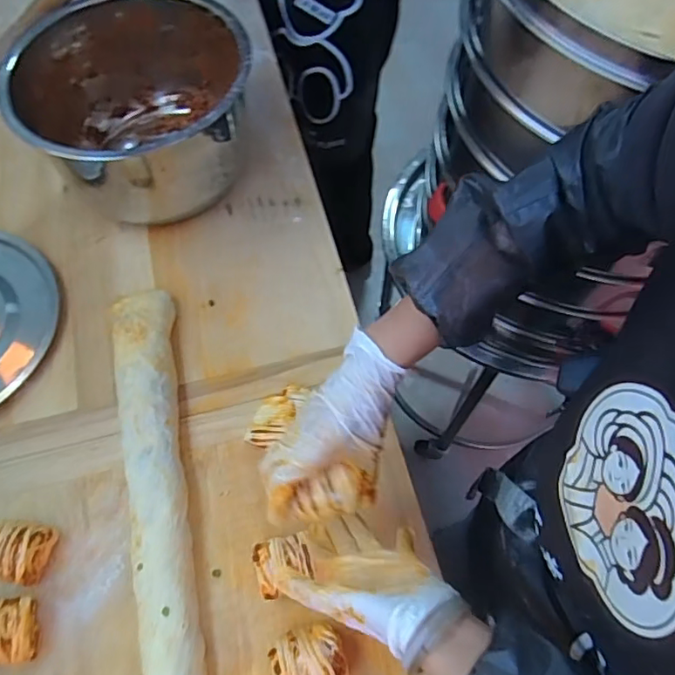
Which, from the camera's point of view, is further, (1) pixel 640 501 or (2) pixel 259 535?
(2) pixel 259 535

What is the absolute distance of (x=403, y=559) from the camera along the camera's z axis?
1.393 ft

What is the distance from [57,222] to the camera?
76.0 centimetres

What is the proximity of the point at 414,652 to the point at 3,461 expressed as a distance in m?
0.497

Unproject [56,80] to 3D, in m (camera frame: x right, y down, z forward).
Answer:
(-0.387, -0.348, 0.766)

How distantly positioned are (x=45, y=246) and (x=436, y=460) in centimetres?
103.2

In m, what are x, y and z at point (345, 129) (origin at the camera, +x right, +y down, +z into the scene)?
(0.016, -0.429, 1.173)

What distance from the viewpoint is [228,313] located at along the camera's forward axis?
0.680 m

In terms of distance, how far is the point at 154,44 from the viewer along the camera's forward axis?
79.8cm

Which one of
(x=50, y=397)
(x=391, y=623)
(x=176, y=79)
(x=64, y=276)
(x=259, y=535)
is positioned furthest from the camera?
(x=176, y=79)

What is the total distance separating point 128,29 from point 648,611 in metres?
0.876

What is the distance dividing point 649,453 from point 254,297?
514 mm

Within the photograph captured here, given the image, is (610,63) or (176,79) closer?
(610,63)

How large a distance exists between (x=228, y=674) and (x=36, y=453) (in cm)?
32.0

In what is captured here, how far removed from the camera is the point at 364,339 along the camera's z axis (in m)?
0.435

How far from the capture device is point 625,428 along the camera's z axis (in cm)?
27.8

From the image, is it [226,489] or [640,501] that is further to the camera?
[226,489]

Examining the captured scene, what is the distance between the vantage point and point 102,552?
0.540m

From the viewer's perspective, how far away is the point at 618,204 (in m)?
0.357

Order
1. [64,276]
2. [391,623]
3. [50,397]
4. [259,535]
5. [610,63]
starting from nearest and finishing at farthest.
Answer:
[391,623] → [610,63] → [259,535] → [50,397] → [64,276]

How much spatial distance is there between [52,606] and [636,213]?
23.98 inches

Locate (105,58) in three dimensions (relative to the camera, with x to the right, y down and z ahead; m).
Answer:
(-0.327, -0.387, 0.789)

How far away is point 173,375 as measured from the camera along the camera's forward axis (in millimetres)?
621
